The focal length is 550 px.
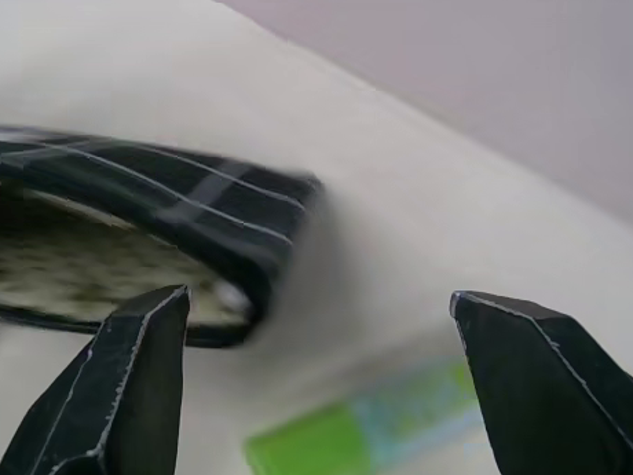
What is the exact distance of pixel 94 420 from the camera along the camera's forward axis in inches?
2.37

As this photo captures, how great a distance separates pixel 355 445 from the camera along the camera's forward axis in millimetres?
191

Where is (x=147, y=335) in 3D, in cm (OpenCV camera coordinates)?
(-2.4, 1.4, 7.5)

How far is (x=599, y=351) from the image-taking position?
7.4 cm

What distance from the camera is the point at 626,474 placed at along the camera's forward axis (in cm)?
6.2

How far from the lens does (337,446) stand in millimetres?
190

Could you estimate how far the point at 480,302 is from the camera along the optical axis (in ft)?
0.32

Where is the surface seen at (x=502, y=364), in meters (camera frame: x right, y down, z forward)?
(0.029, 0.020, 0.087)

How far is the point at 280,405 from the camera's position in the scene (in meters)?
0.20

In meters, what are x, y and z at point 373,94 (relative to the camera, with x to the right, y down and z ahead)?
(0.030, -0.076, 0.295)

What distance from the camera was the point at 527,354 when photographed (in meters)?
0.08

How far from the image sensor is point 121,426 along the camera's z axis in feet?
0.20
